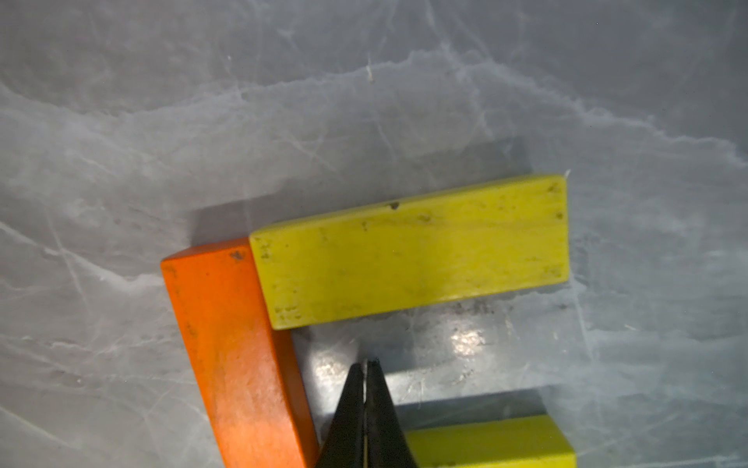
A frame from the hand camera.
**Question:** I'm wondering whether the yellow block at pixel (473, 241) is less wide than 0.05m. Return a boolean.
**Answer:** true

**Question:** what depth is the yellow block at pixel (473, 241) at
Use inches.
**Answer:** 2.9in.

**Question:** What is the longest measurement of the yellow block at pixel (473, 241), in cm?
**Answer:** My estimate is 8.9cm.

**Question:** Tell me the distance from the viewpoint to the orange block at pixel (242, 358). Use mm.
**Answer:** Approximately 84mm.

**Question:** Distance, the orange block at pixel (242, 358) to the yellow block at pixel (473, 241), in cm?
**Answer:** Approximately 7.9cm.

